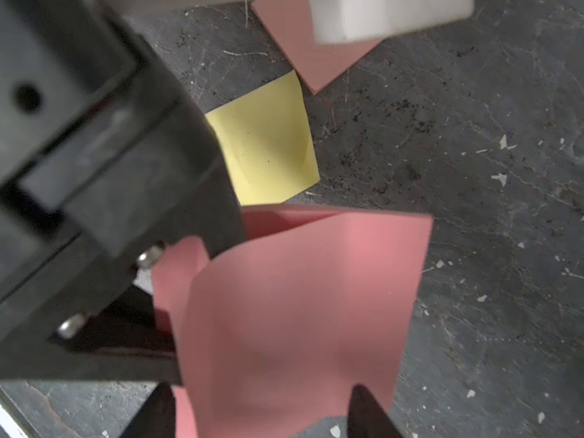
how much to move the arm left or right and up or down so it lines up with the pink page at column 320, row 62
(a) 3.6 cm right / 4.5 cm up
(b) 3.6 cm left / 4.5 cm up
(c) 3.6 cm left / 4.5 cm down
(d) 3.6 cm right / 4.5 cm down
(a)
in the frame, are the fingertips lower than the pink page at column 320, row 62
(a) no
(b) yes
(b)
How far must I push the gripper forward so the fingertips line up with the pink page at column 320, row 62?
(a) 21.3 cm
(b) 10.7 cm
(a)
